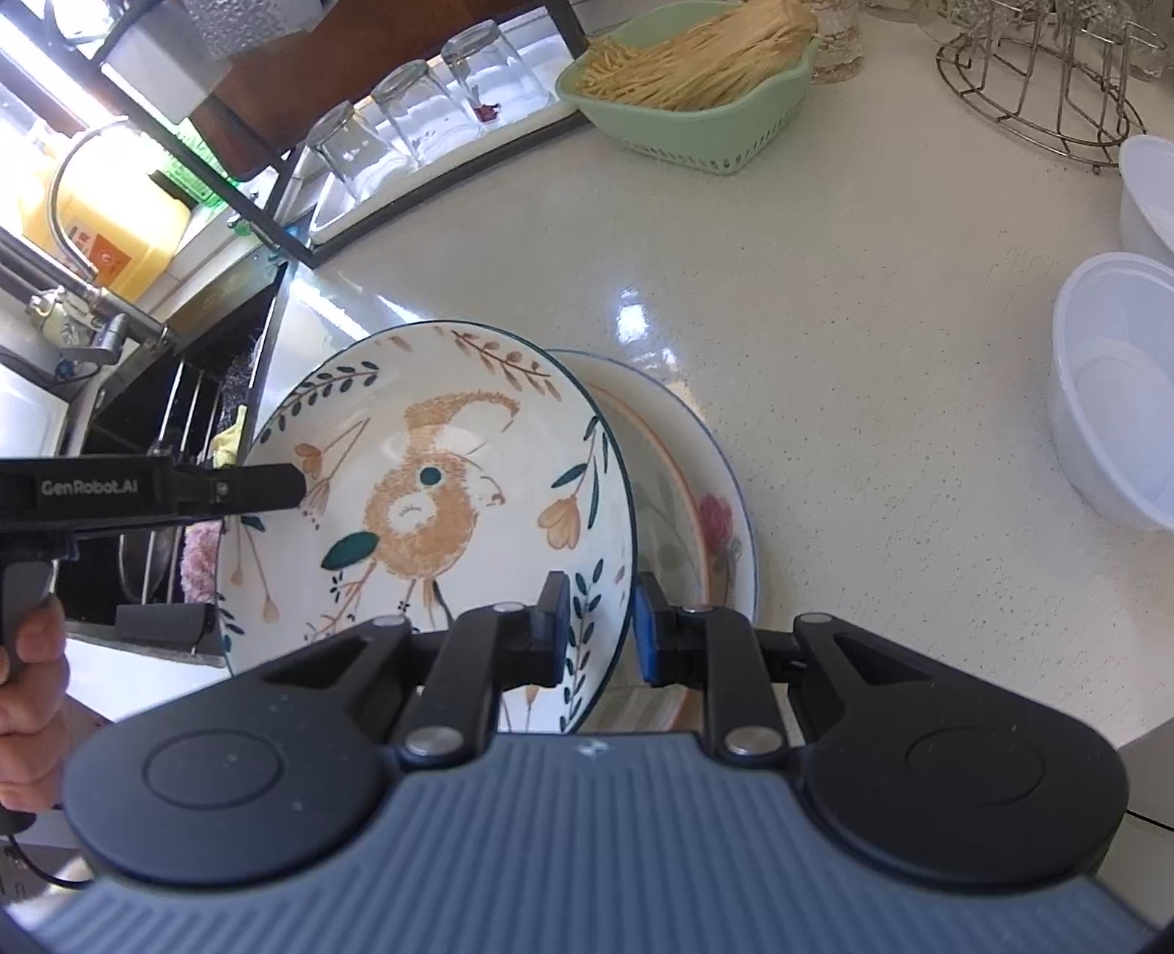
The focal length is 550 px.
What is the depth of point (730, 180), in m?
0.276
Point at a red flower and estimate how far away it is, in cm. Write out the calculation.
Pixel: (715, 511)
Opposite edges: (715, 497), (715, 553)
Apparent size = 553 - 497 = 56 px
Physical size ≈ 1.9 cm
Distance = focal length · physical size / apparent size = 550 · 1.9 / 56 = 18.7 cm
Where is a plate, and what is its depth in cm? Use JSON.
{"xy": [462, 472], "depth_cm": 19.6}
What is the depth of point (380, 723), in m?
0.066
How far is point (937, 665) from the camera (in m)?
0.065
